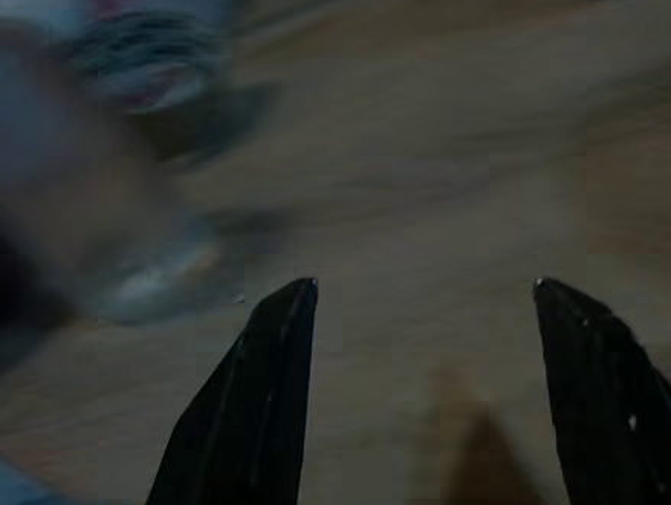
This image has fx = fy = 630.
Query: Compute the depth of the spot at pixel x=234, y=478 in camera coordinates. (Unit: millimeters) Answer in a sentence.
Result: The estimated depth of the spot at pixel x=234, y=478 from the camera is 70 mm.
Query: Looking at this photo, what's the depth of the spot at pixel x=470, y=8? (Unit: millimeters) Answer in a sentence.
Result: As far as I can tell, the spot at pixel x=470, y=8 is 291 mm from the camera.
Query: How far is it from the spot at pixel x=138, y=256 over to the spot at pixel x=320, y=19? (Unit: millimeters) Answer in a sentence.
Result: A straight line from the spot at pixel x=138, y=256 to the spot at pixel x=320, y=19 would be 221 mm long.
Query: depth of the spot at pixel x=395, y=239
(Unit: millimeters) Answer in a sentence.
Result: Looking through the camera, the spot at pixel x=395, y=239 is about 181 mm away.
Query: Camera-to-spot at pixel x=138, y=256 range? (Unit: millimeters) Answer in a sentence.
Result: The spot at pixel x=138, y=256 has a depth from the camera of 220 mm.
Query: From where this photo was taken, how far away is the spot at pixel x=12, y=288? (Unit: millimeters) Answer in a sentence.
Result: From the viewpoint of this photo, the spot at pixel x=12, y=288 is 283 mm away.
